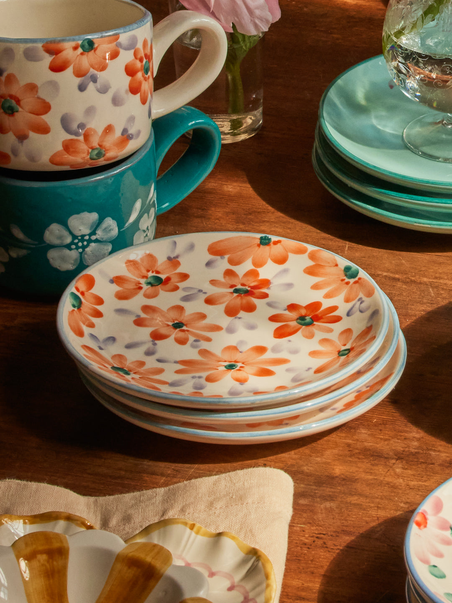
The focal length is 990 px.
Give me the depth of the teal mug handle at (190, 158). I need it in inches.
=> 23.4 inches
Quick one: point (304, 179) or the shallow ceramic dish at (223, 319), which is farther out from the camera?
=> point (304, 179)
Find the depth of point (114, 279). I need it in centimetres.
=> 50.7 centimetres
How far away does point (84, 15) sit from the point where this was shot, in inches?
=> 20.8 inches
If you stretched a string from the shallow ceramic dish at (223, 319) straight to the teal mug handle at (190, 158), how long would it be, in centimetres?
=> 13.7 centimetres
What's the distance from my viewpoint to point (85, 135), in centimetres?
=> 48.0 centimetres
